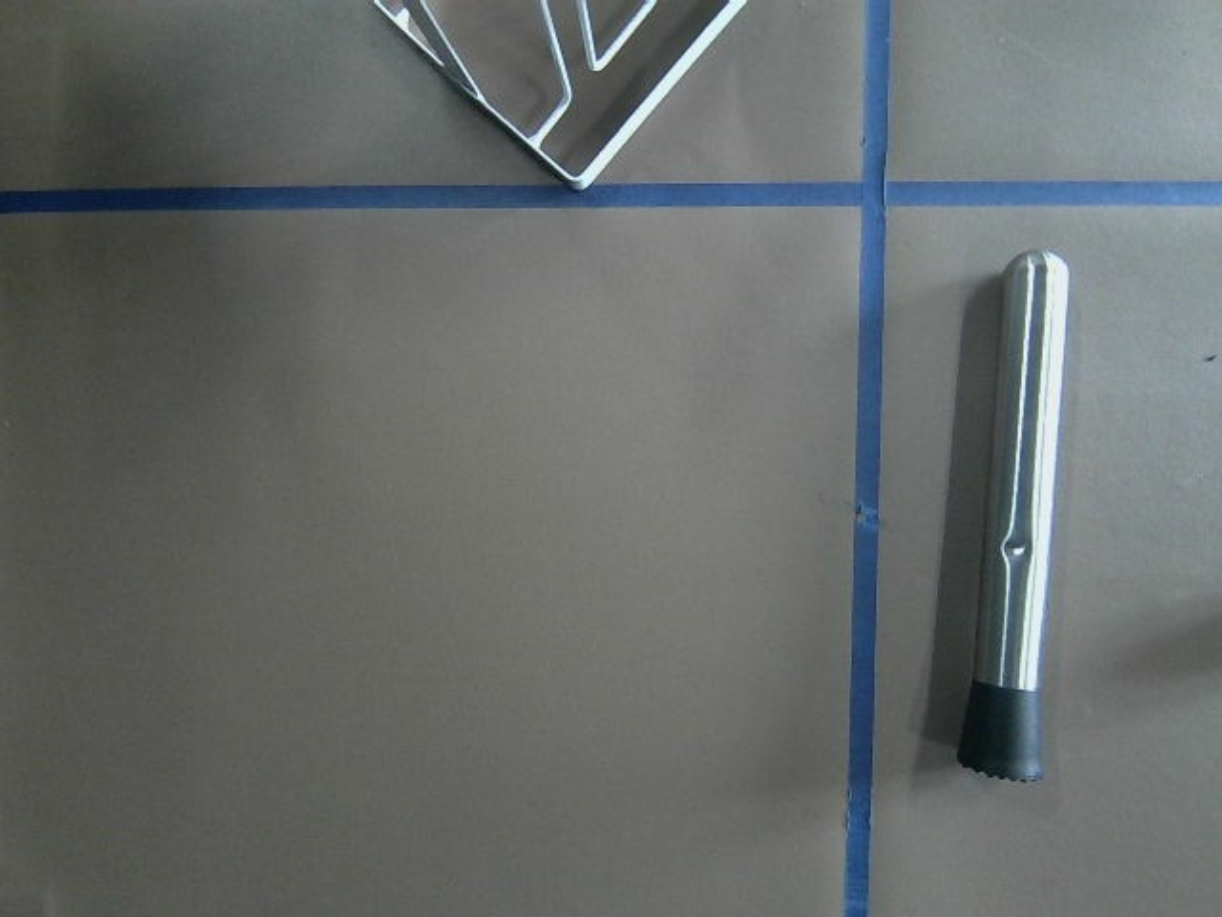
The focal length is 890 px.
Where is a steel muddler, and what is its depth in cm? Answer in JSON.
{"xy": [1012, 535], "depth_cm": 35.2}
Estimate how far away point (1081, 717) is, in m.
0.37
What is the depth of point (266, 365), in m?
0.39
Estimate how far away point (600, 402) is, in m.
0.38
